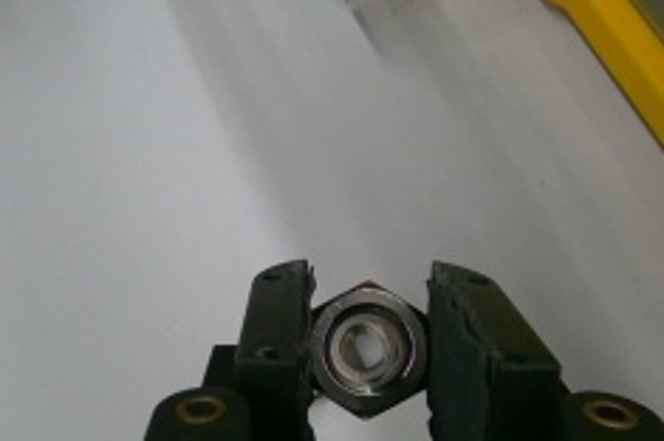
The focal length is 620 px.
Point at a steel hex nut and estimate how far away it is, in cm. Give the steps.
Location: (368, 329)
Edges: (368, 284), (368, 416)
Span in pixels = 416 - 284 = 132 px
Actual span ≈ 2.0 cm
Distance from the camera = focal length * actual span / span in pixels = 620 * 2.0 / 132 = 9.4 cm
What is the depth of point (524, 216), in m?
0.206
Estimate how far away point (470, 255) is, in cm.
20.5
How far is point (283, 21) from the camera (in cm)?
24.7
